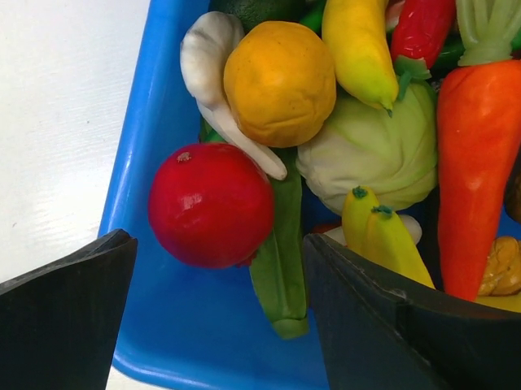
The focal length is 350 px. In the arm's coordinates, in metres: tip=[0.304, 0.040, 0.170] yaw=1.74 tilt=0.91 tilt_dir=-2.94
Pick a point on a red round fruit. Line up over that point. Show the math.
Red round fruit: at (210, 210)
Going straight down, the gripper lands at: (221, 230)
Offset right in the image ≈ -0.005 m
Offset up in the image ≈ 0.011 m
Image right, in the arm's axes = (cos(yaw), sin(yaw)) = (cos(1.74), sin(1.74)) = (-0.168, 0.986)
Image up, in the arm's axes = (-sin(yaw), cos(yaw)) = (-0.986, -0.168)
Move = offset right × image right + offset up × image up = -0.005 × (-0.168, 0.986) + 0.011 × (-0.986, -0.168) = (-0.010, -0.007) m
New position = tip + move = (0.304, 0.040) + (-0.010, -0.007) = (0.294, 0.033) m
Length of the move = √((-0.010)² + (-0.007)²) = 0.012 m
Lined up to begin with (within 0.02 m)? 0.012 < 0.02, so yes
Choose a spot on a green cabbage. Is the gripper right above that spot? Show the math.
Green cabbage: at (371, 149)
Going straight down, the gripper lands at: (221, 230)
Offset right in the image ≈ 0.082 m
Offset up in the image ≈ 0.045 m
Image right, in the arm's axes = (cos(yaw), sin(yaw)) = (cos(1.74), sin(1.74)) = (-0.168, 0.986)
Image up, in the arm's axes = (-sin(yaw), cos(yaw)) = (-0.986, -0.168)
Move = offset right × image right + offset up × image up = 0.082 × (-0.168, 0.986) + 0.045 × (-0.986, -0.168) = (-0.058, 0.073) m
New position = tip + move = (0.304, 0.040) + (-0.058, 0.073) = (0.246, 0.113) m
Length of the move = √((-0.058)² + 0.073²) = 0.093 m
Lined up (within 0.02 m)? 0.093 ≥ 0.02, so no
